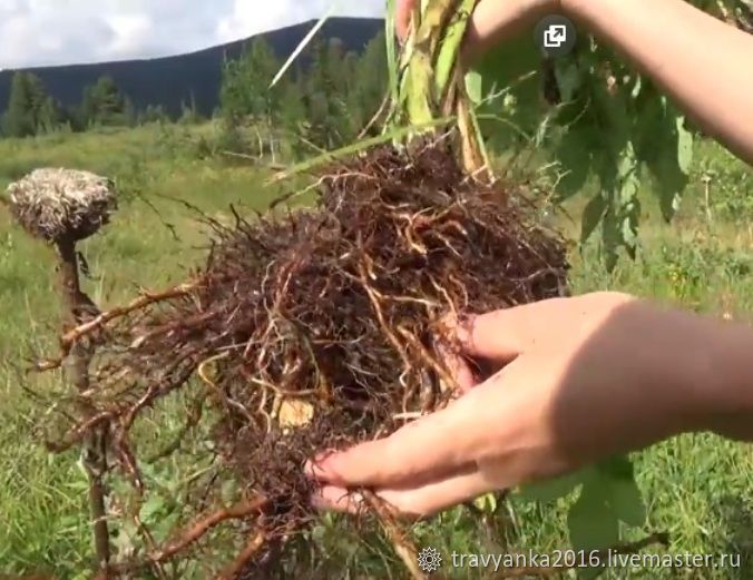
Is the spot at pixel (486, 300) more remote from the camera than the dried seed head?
No

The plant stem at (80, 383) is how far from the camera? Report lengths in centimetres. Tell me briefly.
Its depth is about 86.1 cm.

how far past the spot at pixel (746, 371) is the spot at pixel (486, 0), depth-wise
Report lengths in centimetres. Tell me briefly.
It's 14.5 cm deeper.

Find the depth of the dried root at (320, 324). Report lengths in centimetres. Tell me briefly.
That's 79.2 cm.

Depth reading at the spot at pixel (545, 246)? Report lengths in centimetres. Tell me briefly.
It's about 81.8 cm away.

